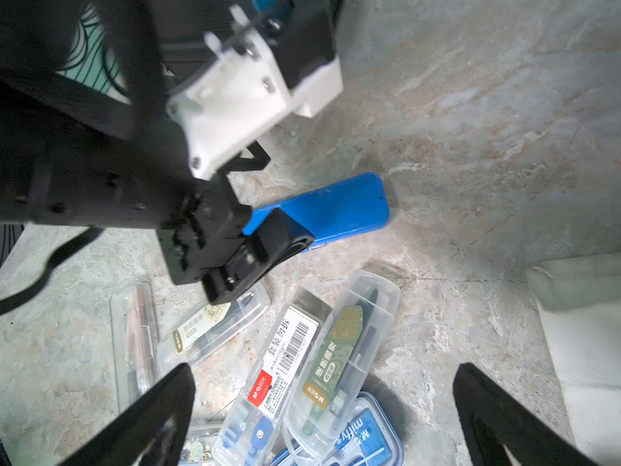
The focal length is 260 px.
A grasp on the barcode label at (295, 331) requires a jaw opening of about 0.031 metres.
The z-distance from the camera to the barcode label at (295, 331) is 0.225 metres.
